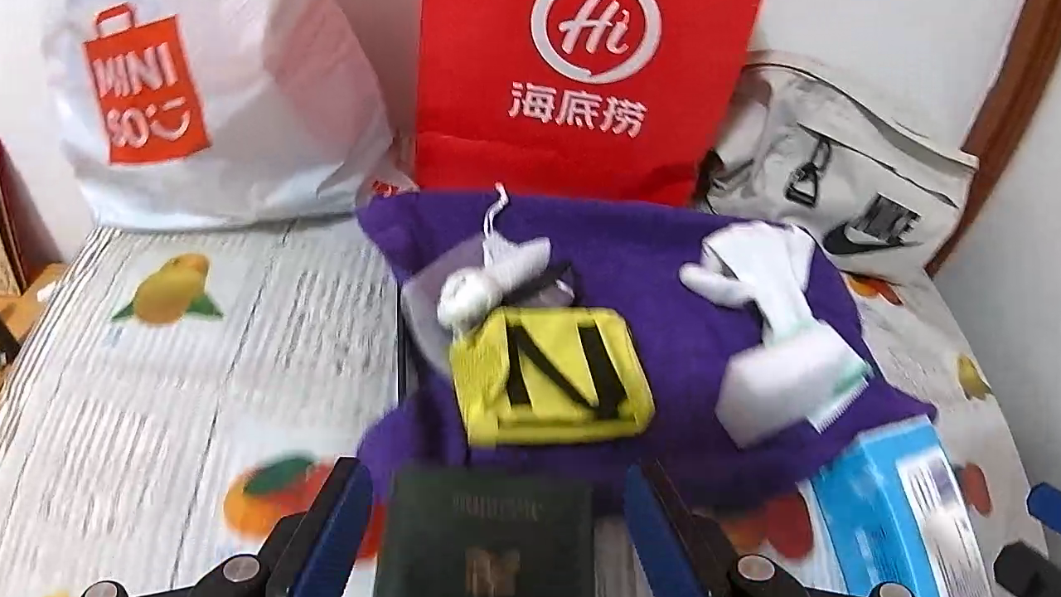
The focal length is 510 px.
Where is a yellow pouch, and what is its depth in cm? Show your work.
Pixel: (536, 374)
Opposite edges: (452, 378), (643, 372)
Span in the image = sqrt((643 - 452)**2 + (378 - 372)**2) = 191 px
Actual span ~ 9.9 cm
Distance from the camera = focal length * actual span / span in the image = 510 * 9.9 / 191 = 26.4 cm
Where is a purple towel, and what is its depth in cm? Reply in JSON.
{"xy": [623, 250], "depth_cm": 36.3}
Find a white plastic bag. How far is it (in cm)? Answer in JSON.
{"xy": [214, 89], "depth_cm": 21.9}
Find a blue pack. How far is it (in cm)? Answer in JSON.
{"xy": [890, 501], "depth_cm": 20.2}
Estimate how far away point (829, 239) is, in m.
0.39
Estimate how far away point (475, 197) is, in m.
0.33
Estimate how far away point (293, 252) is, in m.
0.33
